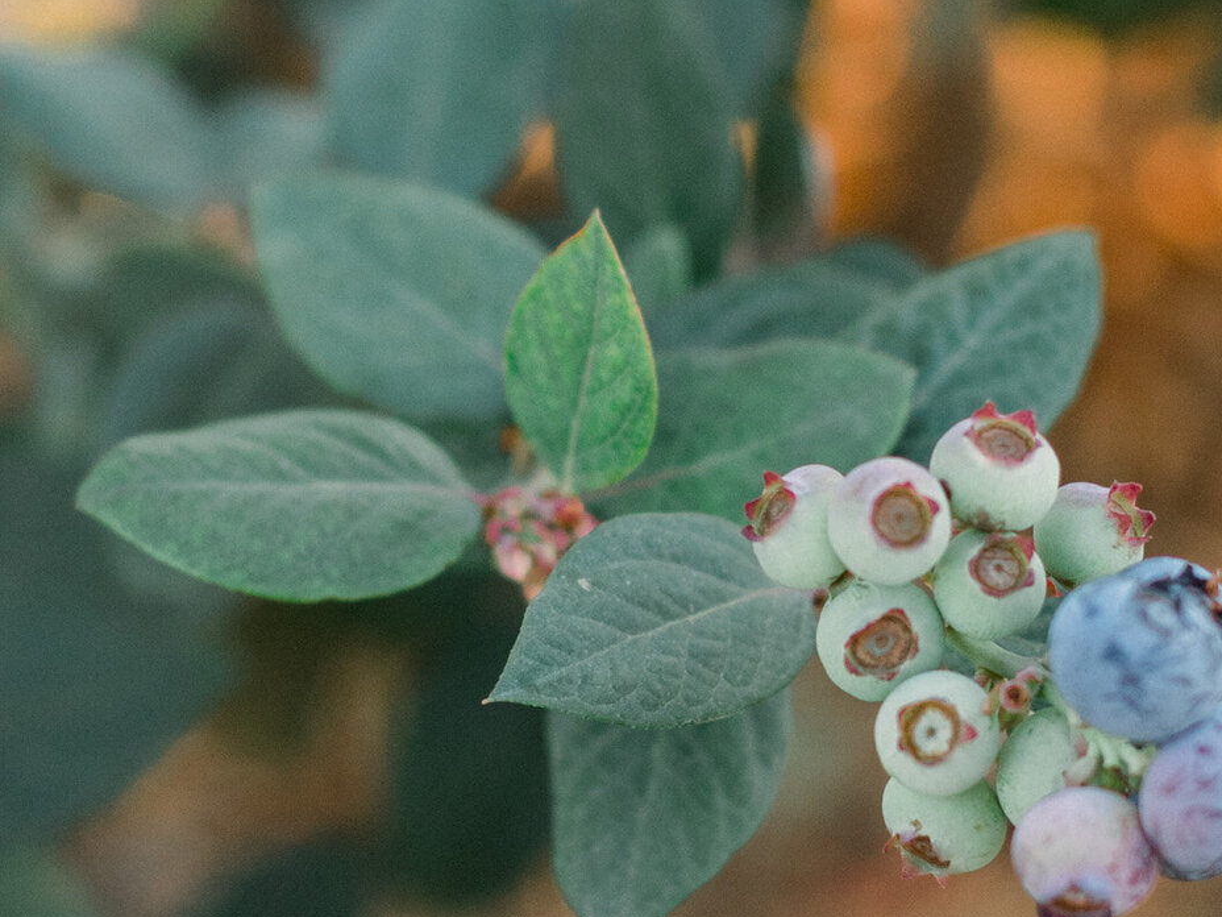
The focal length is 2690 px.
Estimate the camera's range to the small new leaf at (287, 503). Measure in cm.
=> 21.8 centimeters
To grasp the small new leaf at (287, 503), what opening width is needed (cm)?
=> 1.5 centimeters
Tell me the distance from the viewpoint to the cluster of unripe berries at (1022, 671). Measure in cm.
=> 20.6 centimeters
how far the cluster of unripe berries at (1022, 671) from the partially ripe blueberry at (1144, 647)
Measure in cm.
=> 1.9 centimeters
